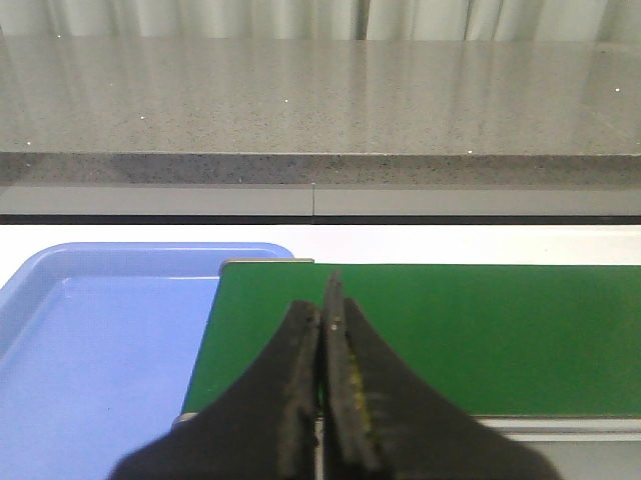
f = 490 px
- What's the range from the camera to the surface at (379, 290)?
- 38.9 cm.
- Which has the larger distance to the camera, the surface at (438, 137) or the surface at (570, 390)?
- The surface at (438, 137).
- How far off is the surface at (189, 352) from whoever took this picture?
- 42.0 cm.
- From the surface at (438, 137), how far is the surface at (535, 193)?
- 13.3 cm.
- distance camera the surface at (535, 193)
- 59.0 cm.
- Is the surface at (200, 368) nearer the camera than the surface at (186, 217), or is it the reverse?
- The surface at (200, 368).
